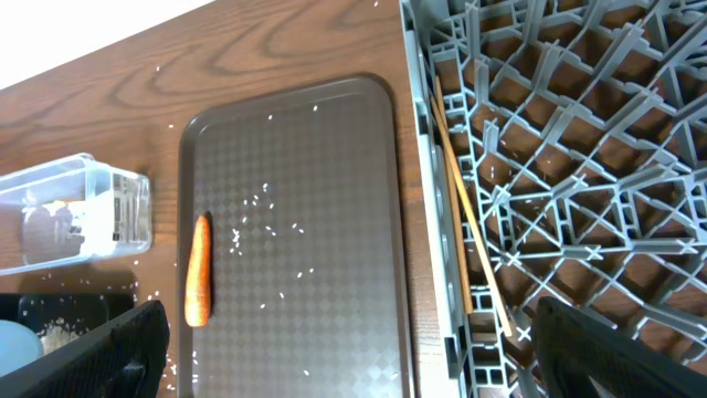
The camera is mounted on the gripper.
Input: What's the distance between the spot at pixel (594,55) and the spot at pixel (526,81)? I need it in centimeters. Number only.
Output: 6.5
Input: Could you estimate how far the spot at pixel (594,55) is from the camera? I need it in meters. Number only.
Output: 0.339
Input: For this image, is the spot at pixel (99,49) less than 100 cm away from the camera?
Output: yes
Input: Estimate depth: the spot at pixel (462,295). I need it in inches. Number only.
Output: 13.1
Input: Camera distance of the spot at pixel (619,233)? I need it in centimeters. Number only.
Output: 30.8
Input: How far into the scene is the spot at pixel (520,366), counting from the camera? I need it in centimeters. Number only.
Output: 32.8
